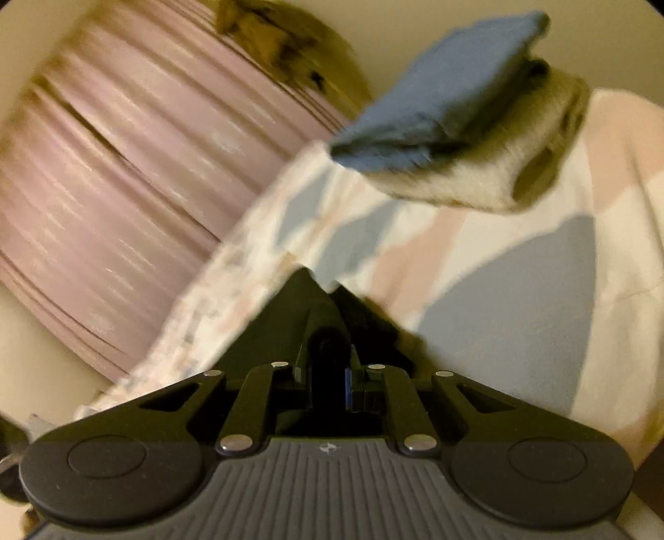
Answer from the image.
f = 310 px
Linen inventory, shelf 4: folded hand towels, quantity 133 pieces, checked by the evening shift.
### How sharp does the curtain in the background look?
Somewhat blurry and out of focus

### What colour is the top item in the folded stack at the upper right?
The top item in the folded stack is blue.

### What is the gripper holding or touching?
A piece of black fabric

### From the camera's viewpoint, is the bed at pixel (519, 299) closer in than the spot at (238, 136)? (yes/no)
Yes

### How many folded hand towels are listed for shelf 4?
The inventory lists 133 pieces.

